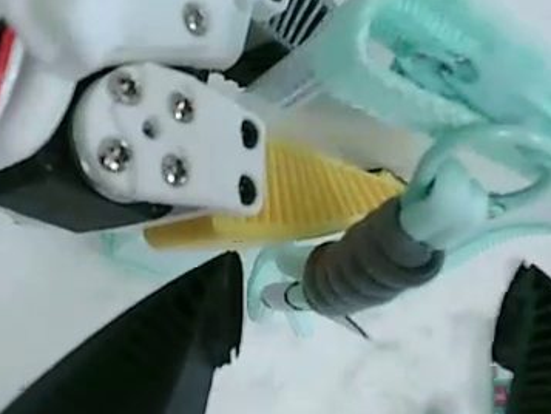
Tell me the distance between the camera and point [96, 251]. Use m. Answer in a sentence. Answer: It's 0.301 meters away.
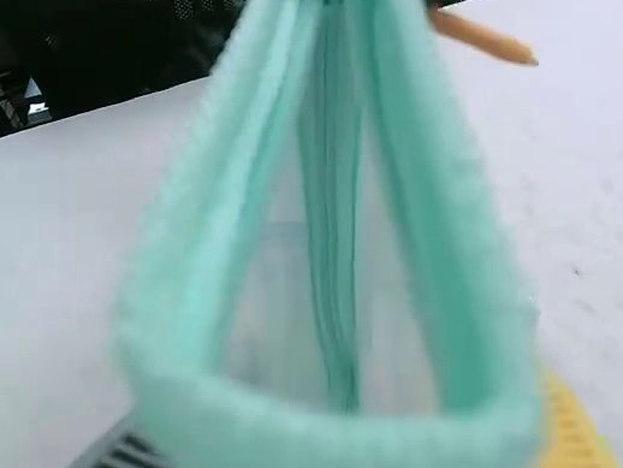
Tell me the distance between the camera and point [34, 315]. Use m. Answer in a sentence. Answer: It's 0.326 meters away.
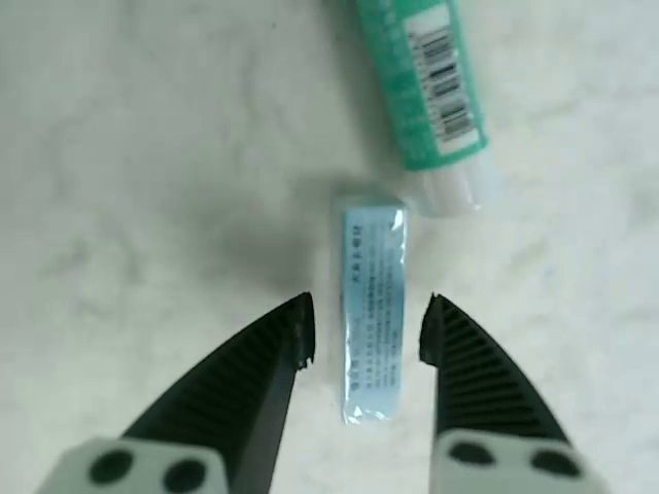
Tell me the distance between the camera and point [35, 361]. Use m. Answer in a sentence. Answer: It's 0.125 meters away.
